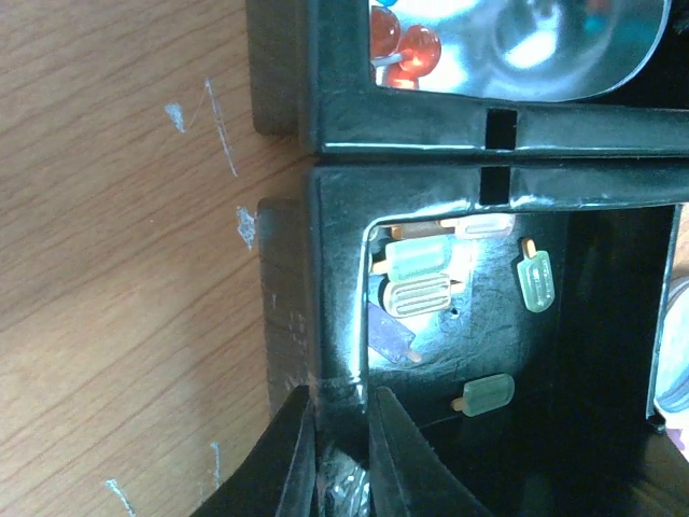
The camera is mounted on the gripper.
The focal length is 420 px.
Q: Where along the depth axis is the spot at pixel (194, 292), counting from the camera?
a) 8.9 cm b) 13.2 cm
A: b
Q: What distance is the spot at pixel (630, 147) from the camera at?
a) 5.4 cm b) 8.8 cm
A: b
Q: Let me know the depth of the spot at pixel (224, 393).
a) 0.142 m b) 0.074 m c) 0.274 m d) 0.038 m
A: a
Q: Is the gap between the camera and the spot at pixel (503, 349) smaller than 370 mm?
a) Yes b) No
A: a
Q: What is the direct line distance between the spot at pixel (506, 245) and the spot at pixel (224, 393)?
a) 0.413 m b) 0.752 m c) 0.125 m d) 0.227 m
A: c
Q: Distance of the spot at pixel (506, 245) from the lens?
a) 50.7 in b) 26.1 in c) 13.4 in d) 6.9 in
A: d
